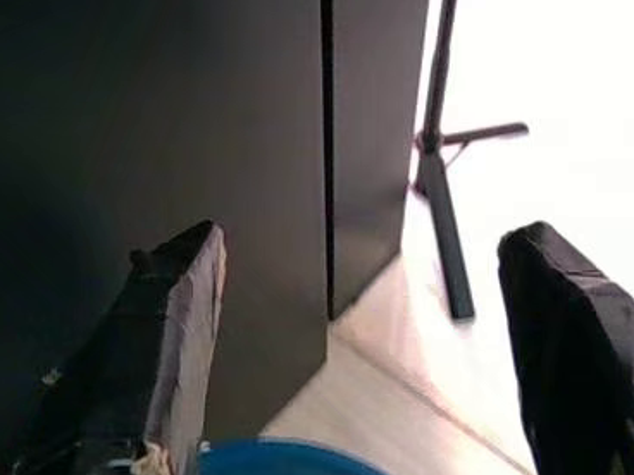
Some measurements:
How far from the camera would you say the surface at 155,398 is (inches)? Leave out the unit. 2.8
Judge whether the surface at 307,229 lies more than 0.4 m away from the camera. Yes.
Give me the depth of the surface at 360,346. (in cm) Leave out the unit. 83.5
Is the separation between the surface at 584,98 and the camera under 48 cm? No.
